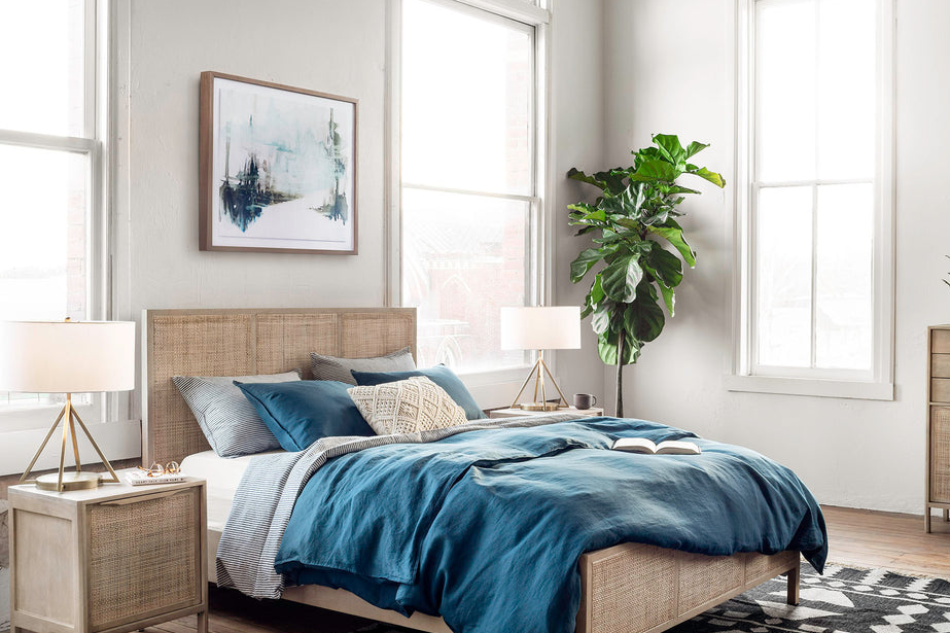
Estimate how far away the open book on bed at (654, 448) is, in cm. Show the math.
Edges: (613, 444), (700, 449)
True span ≈ 33.7 cm
Span in pixels = √((700 - 613)² + (449 - 444)²) = 87 px
Focal length ≈ 1140 px
Depth = focal length × true span / span in pixels = 1140 × 33.7 / 87 = 441.6 cm
